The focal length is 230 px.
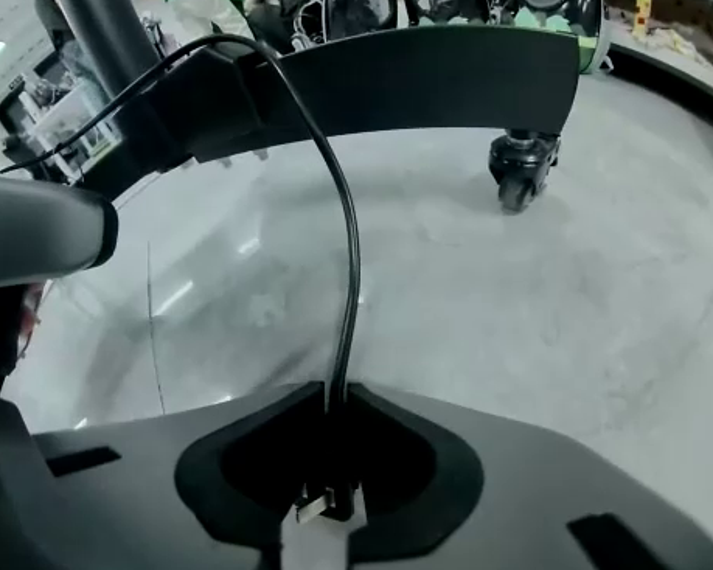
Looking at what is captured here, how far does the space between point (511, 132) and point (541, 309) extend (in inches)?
3.84

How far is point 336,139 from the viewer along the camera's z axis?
29.0cm

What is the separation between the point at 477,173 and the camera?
19.0cm

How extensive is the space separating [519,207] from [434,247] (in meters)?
0.066

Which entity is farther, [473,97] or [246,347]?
[246,347]

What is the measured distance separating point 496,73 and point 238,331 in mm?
204

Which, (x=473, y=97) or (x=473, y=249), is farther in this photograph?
(x=473, y=249)

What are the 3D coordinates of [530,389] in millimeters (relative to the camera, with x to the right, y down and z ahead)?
(84, 51, 97)

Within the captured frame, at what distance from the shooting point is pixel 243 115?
11.3cm

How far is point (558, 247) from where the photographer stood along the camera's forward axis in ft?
0.442

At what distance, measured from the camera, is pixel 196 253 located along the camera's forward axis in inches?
8.06

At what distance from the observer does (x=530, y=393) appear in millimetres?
96

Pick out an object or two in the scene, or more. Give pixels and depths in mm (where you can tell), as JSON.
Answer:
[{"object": "cable", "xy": [353, 244]}, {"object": "floor", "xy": [626, 336]}, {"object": "metal plug", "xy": [326, 503]}, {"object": "caster", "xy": [521, 171], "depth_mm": 112}]

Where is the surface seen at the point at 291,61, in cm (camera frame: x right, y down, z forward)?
(-3.2, -11.8, 9.2)

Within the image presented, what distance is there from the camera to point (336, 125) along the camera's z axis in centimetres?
11.5

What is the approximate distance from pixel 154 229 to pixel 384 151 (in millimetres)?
334

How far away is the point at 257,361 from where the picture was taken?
0.434 feet

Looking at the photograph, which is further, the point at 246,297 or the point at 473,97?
the point at 246,297
